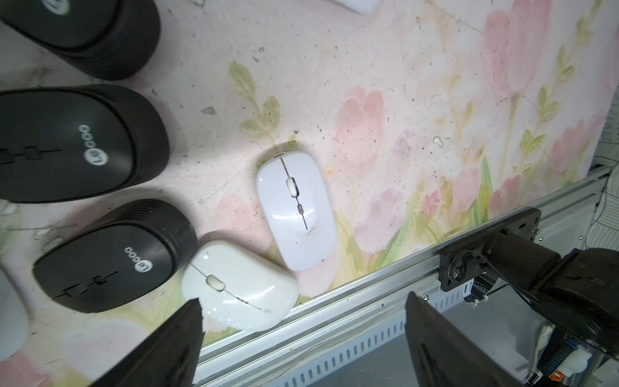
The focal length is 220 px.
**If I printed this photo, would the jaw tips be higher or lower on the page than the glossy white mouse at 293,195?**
lower

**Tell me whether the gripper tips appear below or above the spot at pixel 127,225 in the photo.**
below

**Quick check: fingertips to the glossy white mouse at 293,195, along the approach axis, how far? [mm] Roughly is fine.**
95 mm

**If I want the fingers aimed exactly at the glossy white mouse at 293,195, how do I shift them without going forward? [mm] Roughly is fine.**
left by 10 mm / up by 2 mm

